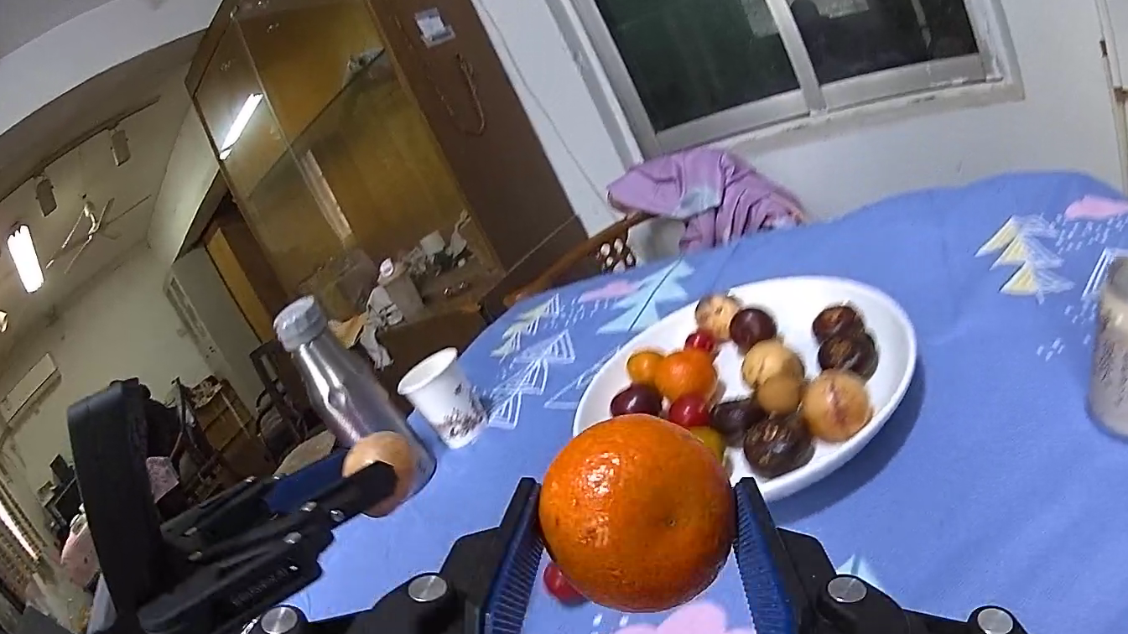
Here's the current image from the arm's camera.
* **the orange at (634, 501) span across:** 4.5 centimetres
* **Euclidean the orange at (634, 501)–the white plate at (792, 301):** 37.4 centimetres
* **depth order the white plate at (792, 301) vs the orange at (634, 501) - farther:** the white plate
